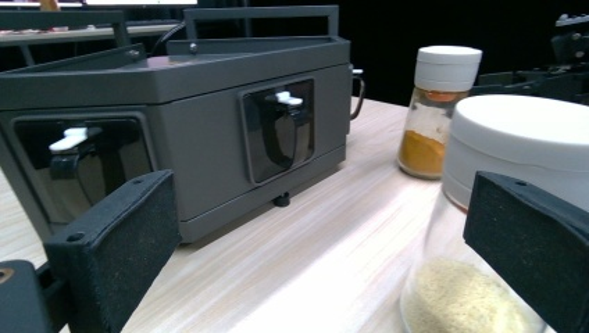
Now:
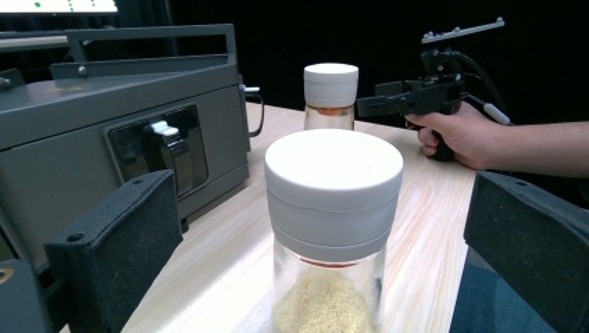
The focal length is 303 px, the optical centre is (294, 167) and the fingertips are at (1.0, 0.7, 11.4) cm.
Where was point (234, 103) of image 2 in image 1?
[343, 82]
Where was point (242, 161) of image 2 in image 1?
[341, 142]
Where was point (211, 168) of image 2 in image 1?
[317, 145]
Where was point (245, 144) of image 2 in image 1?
[346, 126]
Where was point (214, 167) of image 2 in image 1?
[320, 144]
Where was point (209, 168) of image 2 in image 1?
[315, 144]
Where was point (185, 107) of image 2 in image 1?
[304, 80]
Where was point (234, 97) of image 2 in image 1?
[343, 76]
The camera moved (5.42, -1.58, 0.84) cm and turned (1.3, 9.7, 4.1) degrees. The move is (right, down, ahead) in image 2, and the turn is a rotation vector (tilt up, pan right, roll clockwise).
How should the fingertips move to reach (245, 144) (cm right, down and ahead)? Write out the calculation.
Match in image 1: (346, 126)
Lens distortion: small
Corrected for the turn = (346, 126) rotated by (-1.3, -9.7, -4.1) degrees = (291, 132)
Parallax in x = 291 - 245 = 46 px
Pixels from centre = 291 - 294 = -3 px
Depth = (focal length · move right - pixels from centre · move ahead) / parallax = (303 · 5.42 - (-3) · 0.84) / 46 = (1642.26 - (-2.52)) / 46 = 1644.78 / 46 = 35.8 cm
Right of the camera ≈ -5.9 cm
Down from the camera ≈ -2.6 cm
Offset = (right, down, depth) - fingertips = (-5.9, -2.6, 35.8) - (1.0, 0.7, 11.4) = (-6.9, -3.3, 24.4) cm
Would closing now pinch that exact spot? no
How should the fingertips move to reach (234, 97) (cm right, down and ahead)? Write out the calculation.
Match in image 1: (343, 76)
Lens distortion: small
Corrected for the turn = (343, 76) rotated by (-1.3, -9.7, -4.1) degrees = (285, 83)
Parallax in x = 285 - 234 = 51 px
Pixels from centre = 285 - 294 = -9 px
Depth = (focal length · move right - pixels from centre · move ahead) / parallax = (303 · 5.42 - (-9) · 0.84) / 51 = (1642.26 - (-7.56)) / 51 = 1649.82 / 51 = 32.3 cm
Right of the camera = (x - centre x) · depth / focal length = (234 - 294) · 32.3 / 303 = -6.4 cm
Down from the camera = (y - centre y) · depth / focal length = (97 - 167) · 32.3 / 303 = -7.5 cm
Offset = (right, down, depth) - fingertips = (-6.4, -7.5, 32.3) - (1.0, 0.7, 11.4) = (-7.4, -8.2, 20.9) cm
Would closing now pinch that exact spot? no
